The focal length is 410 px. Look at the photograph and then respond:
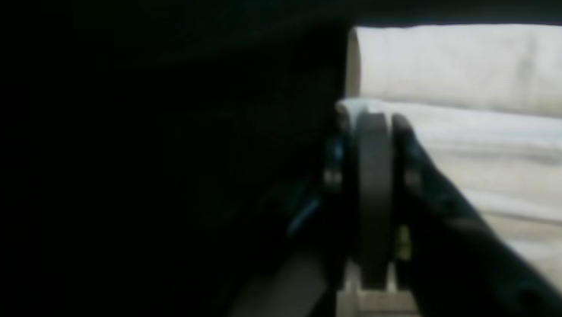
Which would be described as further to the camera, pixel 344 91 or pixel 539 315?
pixel 344 91

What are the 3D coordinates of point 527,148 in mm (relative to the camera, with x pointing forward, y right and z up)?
(126, 83, 4)

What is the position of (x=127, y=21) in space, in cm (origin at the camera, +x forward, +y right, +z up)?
(18.5, -6.1, 5.6)

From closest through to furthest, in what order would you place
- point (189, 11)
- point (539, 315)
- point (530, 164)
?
point (539, 315), point (530, 164), point (189, 11)

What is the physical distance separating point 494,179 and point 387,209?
0.199 feet

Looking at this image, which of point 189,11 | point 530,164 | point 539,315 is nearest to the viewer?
point 539,315

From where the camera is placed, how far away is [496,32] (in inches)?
5.07

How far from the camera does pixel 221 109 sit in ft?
0.574

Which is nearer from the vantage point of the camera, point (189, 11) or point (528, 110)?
point (528, 110)

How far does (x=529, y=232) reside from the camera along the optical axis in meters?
0.128

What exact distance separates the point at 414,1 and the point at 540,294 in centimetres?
12.9

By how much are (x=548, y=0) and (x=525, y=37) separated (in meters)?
0.031

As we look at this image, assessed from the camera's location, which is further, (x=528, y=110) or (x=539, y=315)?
(x=528, y=110)

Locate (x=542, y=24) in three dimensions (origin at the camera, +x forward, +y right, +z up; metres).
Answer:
(0.141, 0.099, 0.052)

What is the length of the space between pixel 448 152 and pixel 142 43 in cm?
13.1

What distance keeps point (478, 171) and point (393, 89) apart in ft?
0.131

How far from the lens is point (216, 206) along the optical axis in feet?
0.573

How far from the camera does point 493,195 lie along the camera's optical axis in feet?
0.422

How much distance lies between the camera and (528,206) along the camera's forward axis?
12.8 cm

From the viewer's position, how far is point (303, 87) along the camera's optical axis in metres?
0.166

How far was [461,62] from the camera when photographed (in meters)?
0.130

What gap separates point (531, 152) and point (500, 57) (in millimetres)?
34

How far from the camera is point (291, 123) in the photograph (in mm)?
167
